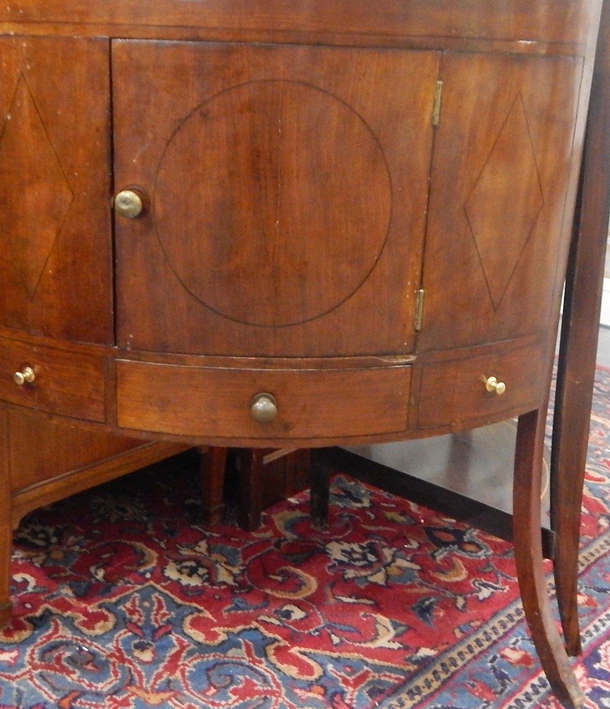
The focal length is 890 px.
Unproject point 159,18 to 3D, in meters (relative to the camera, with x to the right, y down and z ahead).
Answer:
(-0.15, -0.35, 0.91)

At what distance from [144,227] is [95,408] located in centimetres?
24

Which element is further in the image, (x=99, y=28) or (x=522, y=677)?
(x=522, y=677)

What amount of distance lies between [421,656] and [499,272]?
27.1 inches

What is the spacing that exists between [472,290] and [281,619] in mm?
733

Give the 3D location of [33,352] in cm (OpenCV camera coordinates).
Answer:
(-33, 0, 109)

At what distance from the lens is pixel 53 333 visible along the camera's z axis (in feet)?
3.50

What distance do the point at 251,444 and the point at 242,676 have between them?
496 millimetres

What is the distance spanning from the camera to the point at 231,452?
198cm

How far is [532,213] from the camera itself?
3.54 feet

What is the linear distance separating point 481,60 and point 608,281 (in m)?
2.51

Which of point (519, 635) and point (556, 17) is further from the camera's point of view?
point (519, 635)

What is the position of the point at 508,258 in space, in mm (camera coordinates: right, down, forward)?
(246, -116, 1077)

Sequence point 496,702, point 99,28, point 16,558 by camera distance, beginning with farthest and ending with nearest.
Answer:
1. point 16,558
2. point 496,702
3. point 99,28

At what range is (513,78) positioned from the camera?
3.28 ft

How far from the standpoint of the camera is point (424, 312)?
1.04m

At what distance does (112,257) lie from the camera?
1.00 m

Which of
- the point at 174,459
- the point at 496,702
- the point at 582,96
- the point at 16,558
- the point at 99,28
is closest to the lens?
the point at 99,28

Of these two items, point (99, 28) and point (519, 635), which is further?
point (519, 635)

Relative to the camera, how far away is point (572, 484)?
4.62 ft

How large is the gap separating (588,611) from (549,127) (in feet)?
3.02

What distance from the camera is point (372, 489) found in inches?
79.4

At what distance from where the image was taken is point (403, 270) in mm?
1018
